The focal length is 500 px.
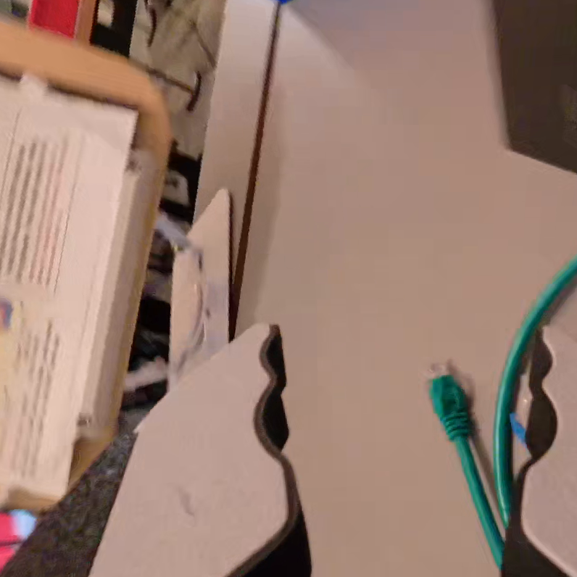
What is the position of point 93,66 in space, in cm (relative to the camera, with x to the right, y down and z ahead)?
(-13.3, -15.5, 44.1)

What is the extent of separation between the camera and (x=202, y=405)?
3.91 inches

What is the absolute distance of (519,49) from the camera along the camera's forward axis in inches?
5.17

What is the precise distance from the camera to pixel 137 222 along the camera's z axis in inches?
16.55

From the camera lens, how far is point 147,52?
5.36 meters

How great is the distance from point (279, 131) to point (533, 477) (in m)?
0.43

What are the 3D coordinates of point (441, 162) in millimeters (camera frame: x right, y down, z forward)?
(83, -66, 267)

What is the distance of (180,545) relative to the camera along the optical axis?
70 mm

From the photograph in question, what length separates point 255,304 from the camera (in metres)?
0.44

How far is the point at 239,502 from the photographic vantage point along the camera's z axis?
7.5 centimetres

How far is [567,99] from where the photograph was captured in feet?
0.38

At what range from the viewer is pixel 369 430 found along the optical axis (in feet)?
0.88

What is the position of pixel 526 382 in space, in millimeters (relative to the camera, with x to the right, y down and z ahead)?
(96, 38, 184)
